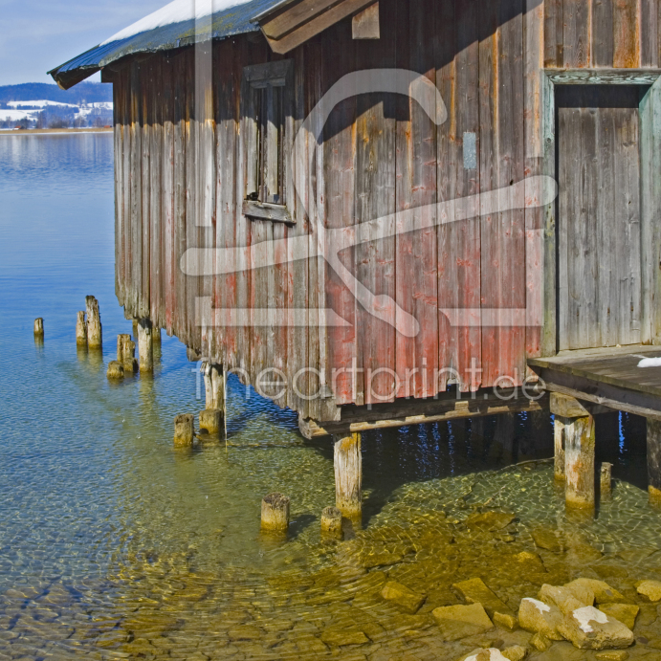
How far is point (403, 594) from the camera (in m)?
7.445
